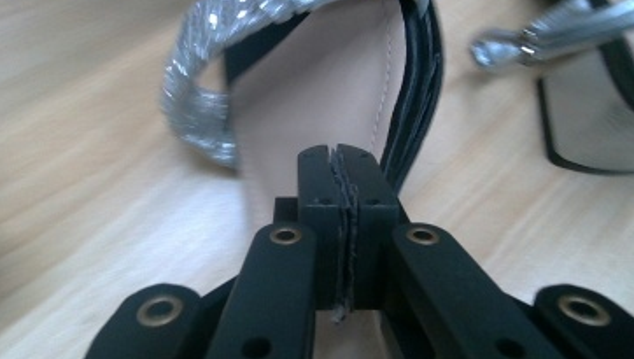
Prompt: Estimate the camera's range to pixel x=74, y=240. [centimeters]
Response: Approximately 14.5 cm

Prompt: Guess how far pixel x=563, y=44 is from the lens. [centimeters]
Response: Approximately 14.8 cm

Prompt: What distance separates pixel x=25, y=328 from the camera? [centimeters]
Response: Approximately 13.3 cm

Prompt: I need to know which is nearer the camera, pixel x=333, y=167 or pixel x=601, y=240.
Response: Pixel x=333, y=167

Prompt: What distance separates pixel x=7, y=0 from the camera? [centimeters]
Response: Approximately 17.5 cm

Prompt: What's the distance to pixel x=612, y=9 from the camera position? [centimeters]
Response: Approximately 13.8 cm

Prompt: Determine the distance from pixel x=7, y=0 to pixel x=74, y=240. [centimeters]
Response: Approximately 12.3 cm

